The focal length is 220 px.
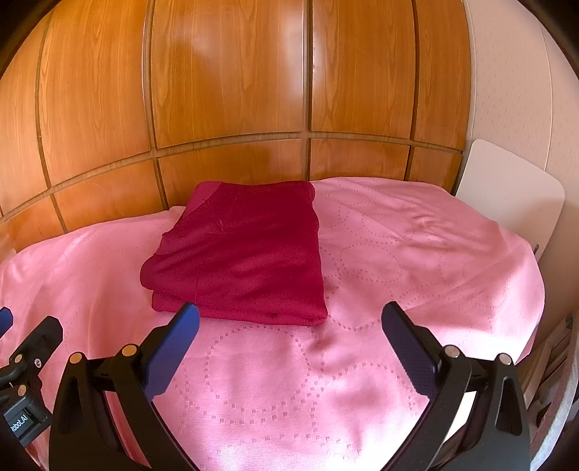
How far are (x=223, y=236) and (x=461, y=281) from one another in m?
0.40

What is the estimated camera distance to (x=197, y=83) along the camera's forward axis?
39.8 cm

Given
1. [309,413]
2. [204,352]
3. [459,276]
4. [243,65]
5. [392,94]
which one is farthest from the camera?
[392,94]

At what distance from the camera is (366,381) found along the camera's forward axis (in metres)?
0.18

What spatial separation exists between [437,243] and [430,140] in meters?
0.51

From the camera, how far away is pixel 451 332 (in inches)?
8.93

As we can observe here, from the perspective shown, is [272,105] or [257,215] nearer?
[257,215]

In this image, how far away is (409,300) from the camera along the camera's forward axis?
273mm

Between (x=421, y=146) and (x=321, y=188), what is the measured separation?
460 mm

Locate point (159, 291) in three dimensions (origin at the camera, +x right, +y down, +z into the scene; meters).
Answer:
(-0.160, 0.056, 0.234)

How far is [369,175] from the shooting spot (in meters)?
0.68

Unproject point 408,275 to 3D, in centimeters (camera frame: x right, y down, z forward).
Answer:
(18.4, 4.7, 31.5)

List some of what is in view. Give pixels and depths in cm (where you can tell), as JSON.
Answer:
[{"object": "white board", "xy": [514, 196]}, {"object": "pale wall", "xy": [507, 73]}, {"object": "glossy wooden wardrobe", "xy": [232, 91], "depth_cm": 43.5}, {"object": "dark red garment", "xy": [246, 254], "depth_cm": 27.6}, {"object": "pink bedspread", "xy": [398, 254], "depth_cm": 35.5}]

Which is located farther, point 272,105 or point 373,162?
point 373,162

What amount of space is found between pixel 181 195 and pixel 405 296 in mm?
560

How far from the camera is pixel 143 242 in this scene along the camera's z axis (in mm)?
355

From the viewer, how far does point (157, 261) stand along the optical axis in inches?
9.57

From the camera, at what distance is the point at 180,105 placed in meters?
0.42
